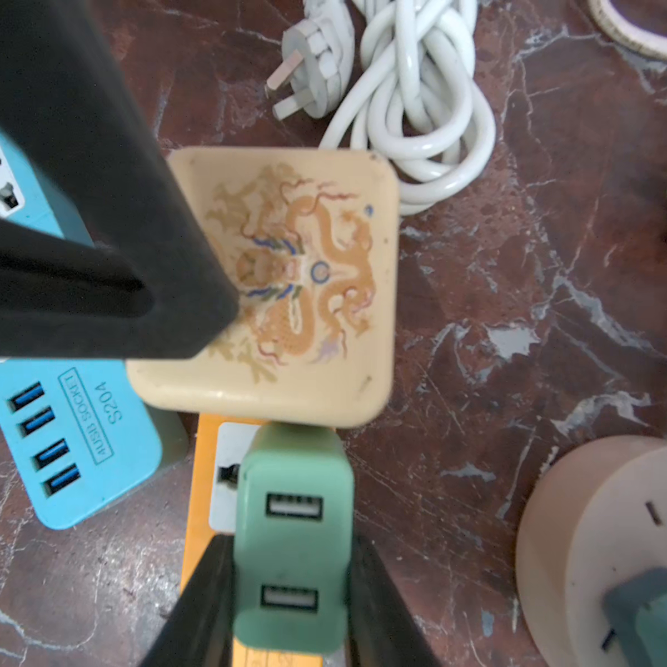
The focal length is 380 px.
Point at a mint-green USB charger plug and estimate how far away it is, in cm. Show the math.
Position in the image: (296, 476)
Opposite edges: (235, 535), (351, 541)
Size in the image = sqrt((351 - 235)^2 + (541 - 535)^2) = 116 px
Actual size: about 2.5 cm
Depth = focal length * actual size / size in the image = 380 * 2.5 / 116 = 8.2 cm
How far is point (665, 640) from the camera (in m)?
0.10
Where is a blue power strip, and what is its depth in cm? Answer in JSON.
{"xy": [89, 441], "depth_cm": 13.4}
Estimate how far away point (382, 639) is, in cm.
6.4
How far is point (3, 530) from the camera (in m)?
0.16
